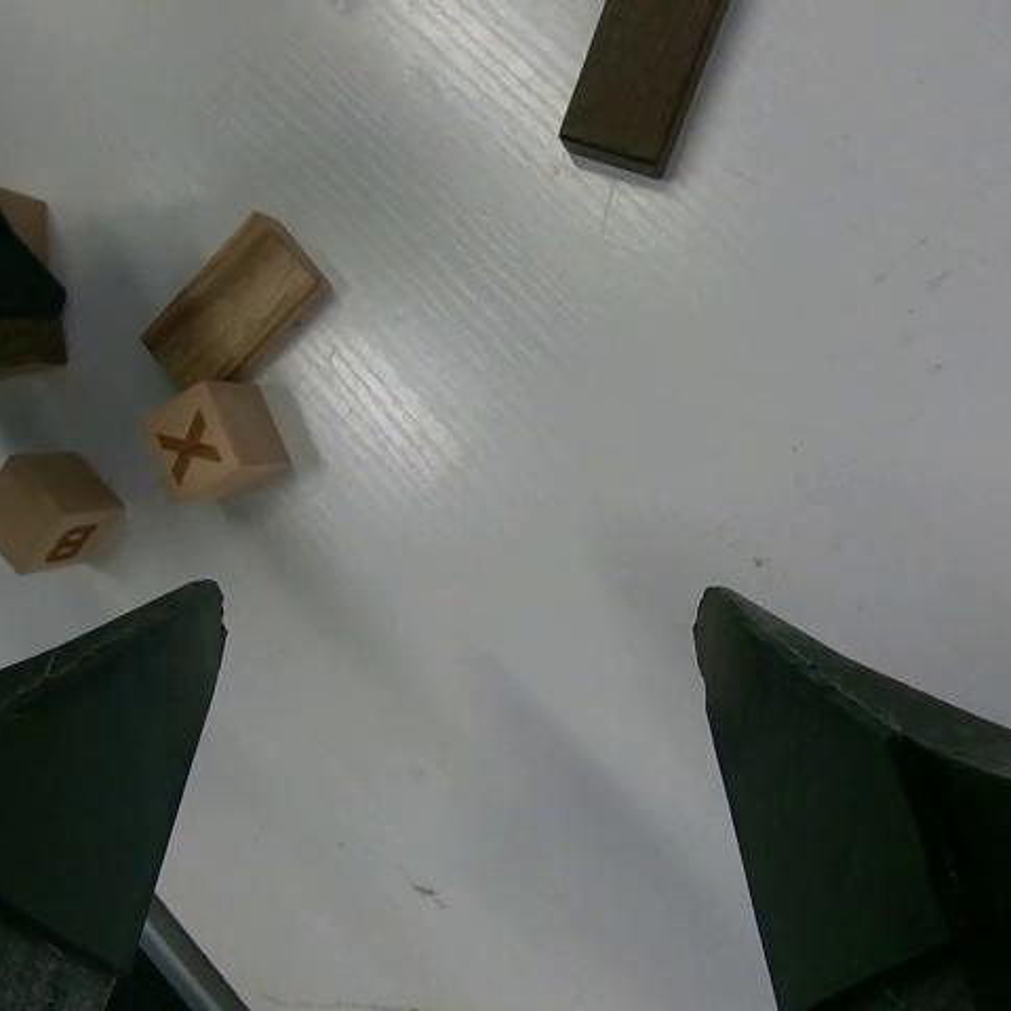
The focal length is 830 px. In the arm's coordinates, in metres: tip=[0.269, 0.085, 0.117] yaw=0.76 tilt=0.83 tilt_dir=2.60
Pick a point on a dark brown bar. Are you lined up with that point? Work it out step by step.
Dark brown bar: at (649, 51)
Spot straight below the gripper: (572, 533)
Gap right in the picture: about 0.024 m
Gap up in the picture: about 0.132 m
Picture right, in the arm's axes = (cos(yaw), sin(yaw)) = (cos(0.76), sin(0.76)) = (0.725, 0.689)
Picture up, in the arm's axes = (-sin(yaw), cos(yaw)) = (-0.689, 0.725)
Move = gap right * picture right + gap up * picture up = 0.024 * (0.725, 0.689) + 0.132 * (-0.689, 0.725) = (-0.074, 0.112) m
Target = tip + move = (0.269, 0.085) + (-0.074, 0.112) = (0.195, 0.197) m
Distance to move = sqrt((-0.074)^2 + 0.112^2) = 0.134 m
Lined up (within 0.02 m)? 0.134 >= 0.02, so no
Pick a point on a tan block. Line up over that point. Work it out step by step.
Tan block: at (45, 510)
Spot straight below the gripper: (572, 533)
Gap right in the picture: about -0.171 m
Gap up in the picture: about 0.006 m
Picture right, in the arm's axes = (cos(yaw), sin(yaw)) = (cos(0.76), sin(0.76)) = (0.725, 0.689)
Picture up, in the arm's axes = (-sin(yaw), cos(yaw)) = (-0.689, 0.725)
Move = gap right * picture right + gap up * picture up = -0.171 * (0.725, 0.689) + 0.006 * (-0.689, 0.725) = (-0.128, -0.113) m
Target = tip + move = (0.269, 0.085) + (-0.128, -0.113) = (0.141, -0.028) m
Distance to move = sqrt((-0.128)^2 + (-0.113)^2) = 0.171 m
Lined up before the move (within 0.02 m)? 0.171 >= 0.02, so no
